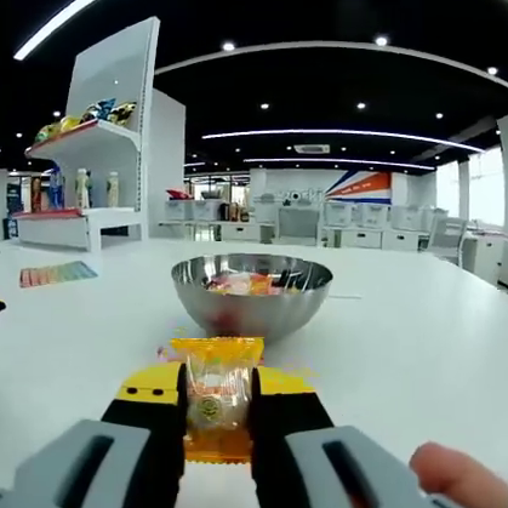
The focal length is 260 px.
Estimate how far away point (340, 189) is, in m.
5.777
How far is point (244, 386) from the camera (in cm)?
9.8
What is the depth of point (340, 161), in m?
5.605
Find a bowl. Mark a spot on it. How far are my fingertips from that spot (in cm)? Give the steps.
Where the fingertips would meet: at (238, 347), depth ≈ 12.8 cm
Bowl: at (223, 314), depth ≈ 23.9 cm
Forward = object depth - fingertip depth = 23.9 - 12.8 = 11.1 cm
Right of the fingertips ≈ -0.5 cm
Down from the fingertips ≈ 1.4 cm
Distance = sqrt(forward^2 + right^2 + down^2) = sqrt(11.1^2 + (-0.5)^2 + 1.4^2) = 11.2 cm
